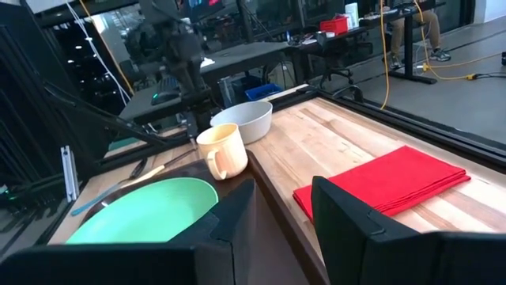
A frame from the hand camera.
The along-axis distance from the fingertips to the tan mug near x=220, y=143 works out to 34.9 cm.
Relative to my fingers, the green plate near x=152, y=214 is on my left.
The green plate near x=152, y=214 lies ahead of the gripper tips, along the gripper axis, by 30.1 cm.
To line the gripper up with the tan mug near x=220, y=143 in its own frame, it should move 8.1 cm to the left and 11.2 cm down.
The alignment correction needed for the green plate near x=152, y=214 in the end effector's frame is 20.8 cm to the left and 23.3 cm down.
